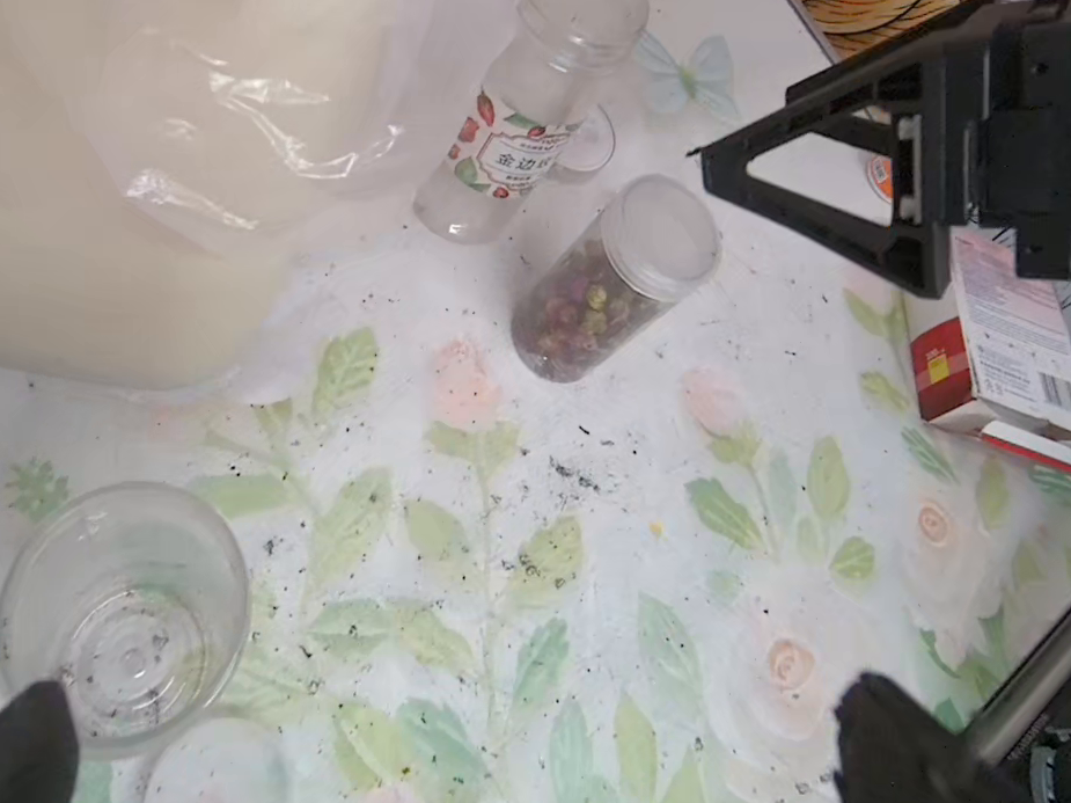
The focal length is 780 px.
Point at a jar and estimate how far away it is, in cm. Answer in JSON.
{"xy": [643, 254], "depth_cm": 34.9}
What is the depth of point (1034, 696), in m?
0.455
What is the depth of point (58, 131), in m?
0.167
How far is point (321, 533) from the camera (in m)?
0.359
